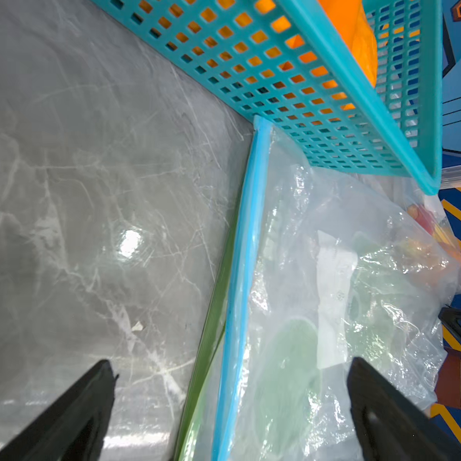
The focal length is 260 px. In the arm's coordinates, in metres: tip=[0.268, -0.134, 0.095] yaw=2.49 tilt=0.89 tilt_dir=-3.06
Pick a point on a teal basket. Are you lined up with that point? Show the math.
Teal basket: at (360, 128)
Spot straight below the gripper: (141, 324)
Offset right in the image ≈ 0.104 m
Offset up in the image ≈ 0.114 m
Image right, in the arm's axes = (cos(yaw), sin(yaw)) = (cos(2.49), sin(2.49)) = (-0.795, 0.606)
Image up, in the arm's axes = (-sin(yaw), cos(yaw)) = (-0.606, -0.795)
Move = offset right * image right + offset up * image up = 0.104 * (-0.795, 0.606) + 0.114 * (-0.606, -0.795) = (-0.152, -0.028) m
Target = tip + move = (0.268, -0.134) + (-0.152, -0.028) = (0.116, -0.162) m
Distance to move = sqrt((-0.152)^2 + (-0.028)^2) = 0.155 m
Lined up (within 0.02 m)? 0.155 >= 0.02, so no
